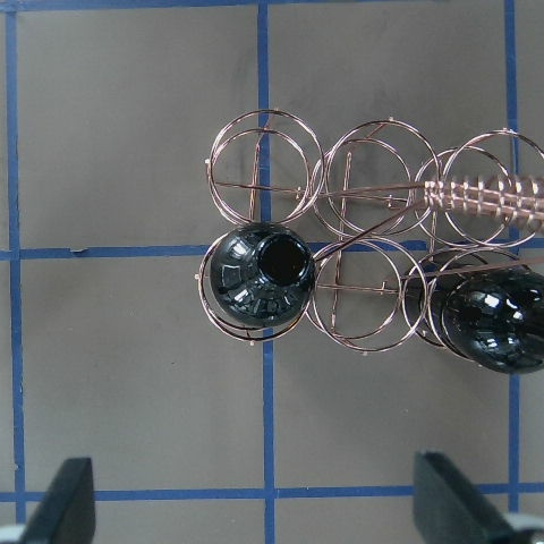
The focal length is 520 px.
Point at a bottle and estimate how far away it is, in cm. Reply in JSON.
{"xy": [262, 263], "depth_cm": 25.2}
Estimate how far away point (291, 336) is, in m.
0.508
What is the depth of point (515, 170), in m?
0.503
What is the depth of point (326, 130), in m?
0.503
